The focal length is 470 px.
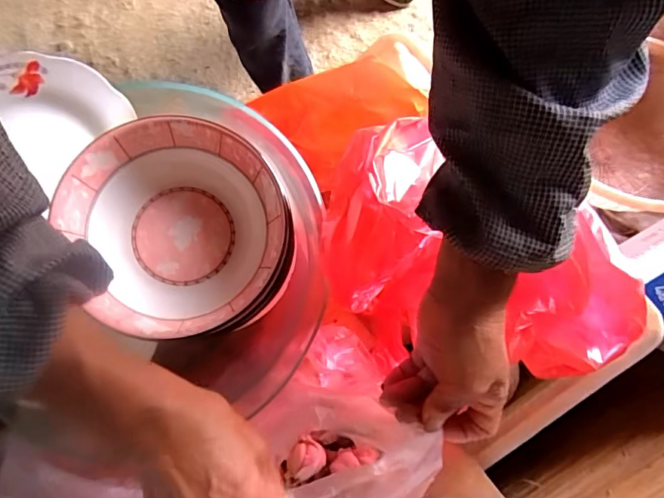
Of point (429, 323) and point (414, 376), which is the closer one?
point (429, 323)

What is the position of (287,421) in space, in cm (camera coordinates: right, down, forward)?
(-4.2, 16.4, 45.1)

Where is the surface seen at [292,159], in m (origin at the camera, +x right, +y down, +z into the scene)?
(-0.038, -0.085, 0.448)

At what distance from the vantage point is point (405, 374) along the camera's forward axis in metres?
0.39

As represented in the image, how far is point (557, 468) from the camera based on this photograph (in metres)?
0.70

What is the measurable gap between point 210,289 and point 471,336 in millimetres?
215

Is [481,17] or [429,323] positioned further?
[429,323]

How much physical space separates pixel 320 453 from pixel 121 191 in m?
0.31

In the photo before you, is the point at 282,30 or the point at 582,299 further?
the point at 282,30

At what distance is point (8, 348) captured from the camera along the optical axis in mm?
233

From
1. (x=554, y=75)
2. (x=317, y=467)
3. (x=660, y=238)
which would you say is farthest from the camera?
(x=660, y=238)

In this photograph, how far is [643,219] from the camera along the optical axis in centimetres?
77.2

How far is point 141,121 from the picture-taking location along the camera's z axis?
1.203 ft

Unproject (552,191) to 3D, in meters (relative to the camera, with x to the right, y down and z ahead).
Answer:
(0.124, -0.032, 0.268)

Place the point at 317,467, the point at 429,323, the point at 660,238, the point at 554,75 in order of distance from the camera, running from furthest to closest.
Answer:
1. the point at 660,238
2. the point at 317,467
3. the point at 429,323
4. the point at 554,75

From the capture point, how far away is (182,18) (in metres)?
1.21

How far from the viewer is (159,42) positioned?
46.60 inches

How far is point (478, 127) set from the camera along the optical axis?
0.886 ft

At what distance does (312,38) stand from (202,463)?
1.13m

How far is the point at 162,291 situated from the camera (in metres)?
0.40

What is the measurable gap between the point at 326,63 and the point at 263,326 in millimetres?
877

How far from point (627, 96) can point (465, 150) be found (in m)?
0.10

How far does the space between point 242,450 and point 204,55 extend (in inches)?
44.92
